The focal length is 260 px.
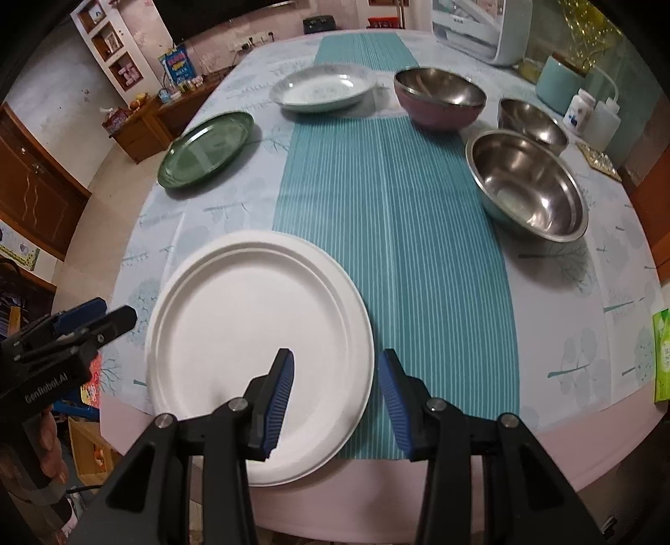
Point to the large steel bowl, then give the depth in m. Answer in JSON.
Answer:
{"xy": [527, 184], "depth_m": 0.221}

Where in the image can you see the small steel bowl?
[532,119]

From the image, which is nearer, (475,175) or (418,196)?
(475,175)

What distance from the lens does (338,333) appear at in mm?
196

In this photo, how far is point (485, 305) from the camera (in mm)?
196

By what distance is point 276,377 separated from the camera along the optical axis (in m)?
0.092

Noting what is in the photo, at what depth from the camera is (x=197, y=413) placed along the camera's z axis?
195mm

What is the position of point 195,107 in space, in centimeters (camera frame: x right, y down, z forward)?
(-114.8, -147.2, 146.3)

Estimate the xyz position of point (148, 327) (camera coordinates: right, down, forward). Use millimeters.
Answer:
(-197, 40, 213)

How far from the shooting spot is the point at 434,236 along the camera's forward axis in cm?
22.4

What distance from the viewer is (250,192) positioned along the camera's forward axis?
275 mm

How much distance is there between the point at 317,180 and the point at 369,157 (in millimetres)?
69

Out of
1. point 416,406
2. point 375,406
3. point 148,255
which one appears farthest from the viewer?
point 148,255

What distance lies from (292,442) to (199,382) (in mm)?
105

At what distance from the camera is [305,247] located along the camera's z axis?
21.6cm

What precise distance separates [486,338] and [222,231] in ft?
0.936

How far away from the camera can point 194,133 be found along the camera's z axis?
1.110 ft

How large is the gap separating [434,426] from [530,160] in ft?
1.011

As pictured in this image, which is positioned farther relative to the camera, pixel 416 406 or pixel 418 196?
pixel 418 196
